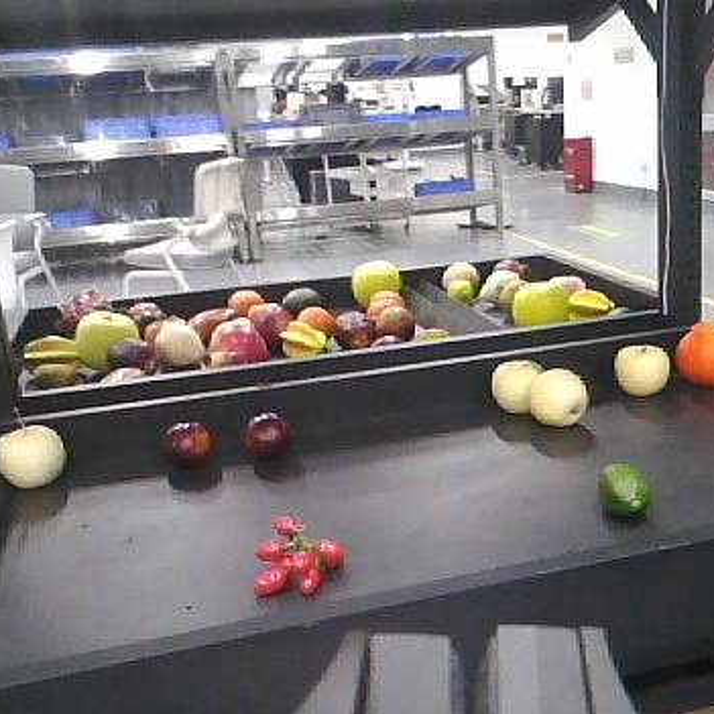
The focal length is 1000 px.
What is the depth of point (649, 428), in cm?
135.1
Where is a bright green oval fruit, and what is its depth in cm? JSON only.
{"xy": [623, 487], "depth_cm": 105.5}
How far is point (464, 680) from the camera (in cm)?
67.6
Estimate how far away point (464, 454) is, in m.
1.289
